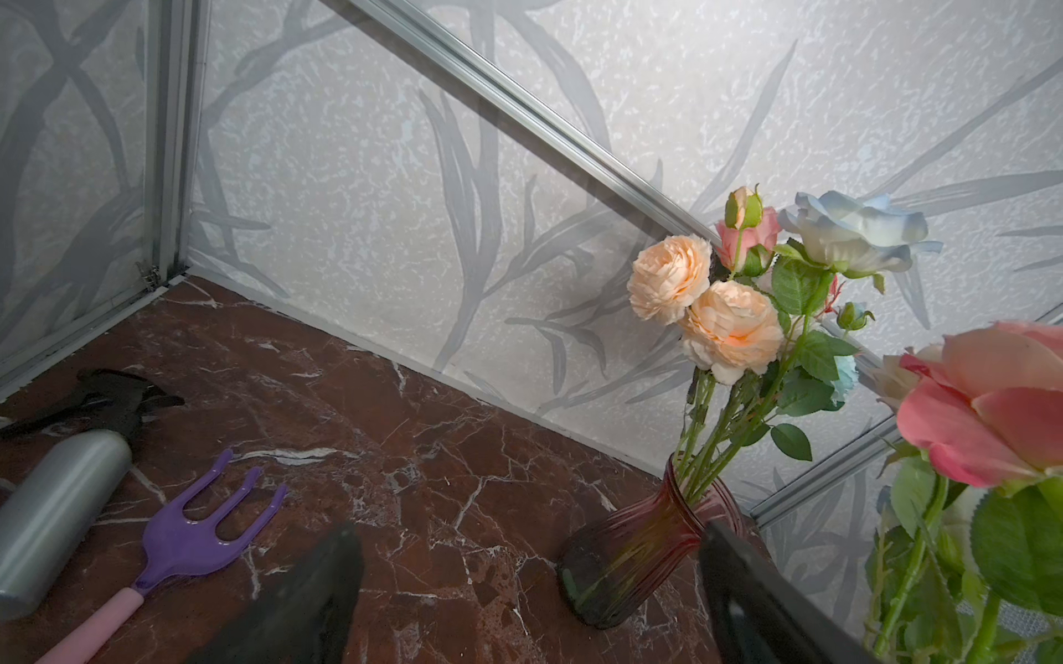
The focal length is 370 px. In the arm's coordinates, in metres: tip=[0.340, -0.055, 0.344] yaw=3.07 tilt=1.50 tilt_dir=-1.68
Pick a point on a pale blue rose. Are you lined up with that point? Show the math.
Pale blue rose: pixel (857, 233)
Where the gripper would land if lowered vertically: below the image
Gap right in the image ~ 0.182 m
Gap up in the image ~ 0.194 m
Image right, in the arm's axes = (cos(yaw), sin(yaw)) = (cos(3.07), sin(3.07)) = (-0.997, 0.072)
Image up, in the arm's axes = (-sin(yaw), cos(yaw)) = (-0.072, -0.997)
Move = gap right * image right + gap up * image up = 0.182 * (-0.997, 0.072) + 0.194 * (-0.072, -0.997) = (-0.195, -0.180) m
New position = tip + move = (0.340, -0.055) + (-0.195, -0.180) = (0.145, -0.235) m
Distance to move = sqrt((-0.195)**2 + (-0.180)**2) = 0.265 m
Lined up (within 0.02 m)? 0.265 >= 0.02, so no
